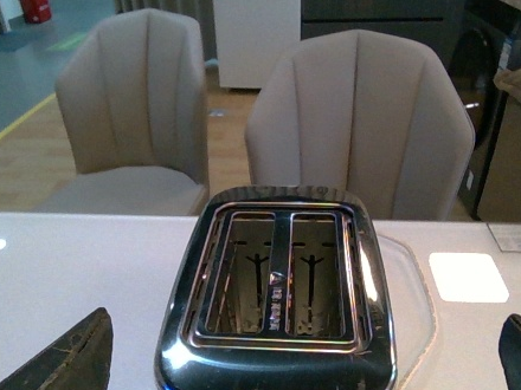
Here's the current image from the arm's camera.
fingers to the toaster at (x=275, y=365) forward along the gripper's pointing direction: 0.12 m
